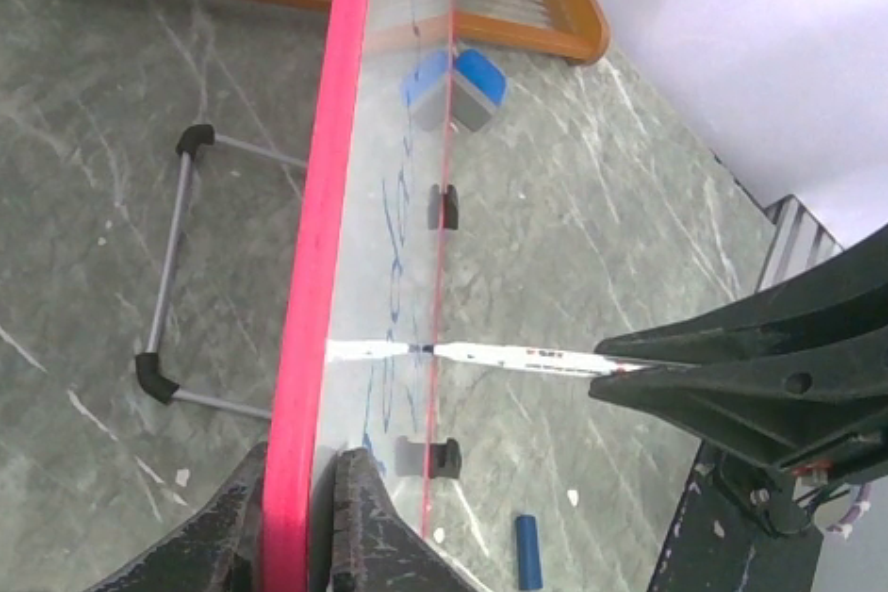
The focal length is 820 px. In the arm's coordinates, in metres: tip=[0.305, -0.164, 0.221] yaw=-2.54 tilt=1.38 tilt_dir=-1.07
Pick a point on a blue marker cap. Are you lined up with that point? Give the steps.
Blue marker cap: pixel (526, 545)
Going straight down, the gripper lands at: (311, 462)
Offset right in the picture: about 0.240 m
Offset up in the picture: about 0.063 m (measured parallel to the ground, though from here the point appears below the landing spot)
Picture right, in the arm's axes = (cos(yaw), sin(yaw)) = (cos(-2.54), sin(-2.54)) = (-0.824, -0.566)
Picture up, in the arm's axes = (-sin(yaw), cos(yaw)) = (0.566, -0.824)
Move = offset right * picture right + offset up * picture up = 0.240 * (-0.824, -0.566) + 0.063 * (0.566, -0.824) = (-0.162, -0.188) m
Target = tip + move = (0.305, -0.164) + (-0.162, -0.188) = (0.143, -0.352) m
Length of the move = sqrt((-0.162)^2 + (-0.188)^2) = 0.248 m
Lined up (within 0.02 m)? 0.248 >= 0.02, so no
